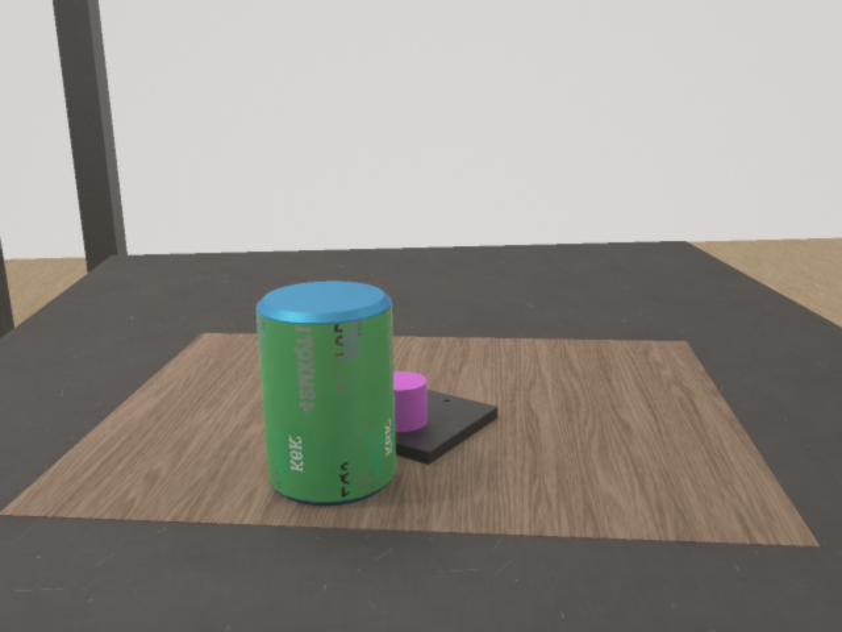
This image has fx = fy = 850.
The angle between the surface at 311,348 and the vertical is 0°.
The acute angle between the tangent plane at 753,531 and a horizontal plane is 0°.
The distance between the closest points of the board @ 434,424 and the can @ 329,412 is 7 mm.
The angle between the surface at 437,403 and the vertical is 90°.
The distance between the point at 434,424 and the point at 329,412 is 118 mm.
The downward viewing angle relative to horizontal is 17°.
